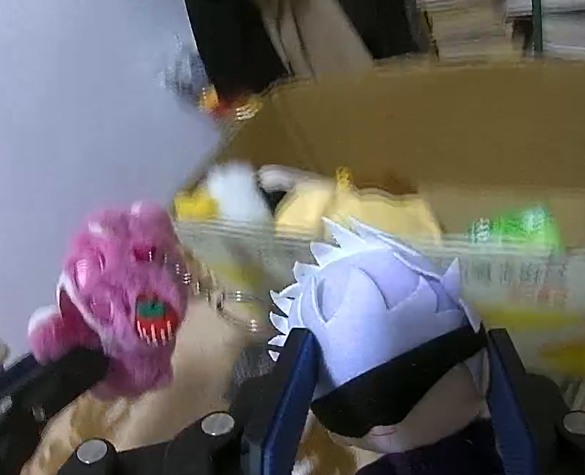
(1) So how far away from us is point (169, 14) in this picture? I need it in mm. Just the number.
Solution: 1077
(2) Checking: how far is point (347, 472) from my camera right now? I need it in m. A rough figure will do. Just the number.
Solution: 0.23
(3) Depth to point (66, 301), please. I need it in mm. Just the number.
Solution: 147
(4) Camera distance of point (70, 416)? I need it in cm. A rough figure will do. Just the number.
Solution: 39
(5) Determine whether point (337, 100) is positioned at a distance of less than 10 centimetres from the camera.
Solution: nope
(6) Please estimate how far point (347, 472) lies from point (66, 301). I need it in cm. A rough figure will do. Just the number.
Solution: 18
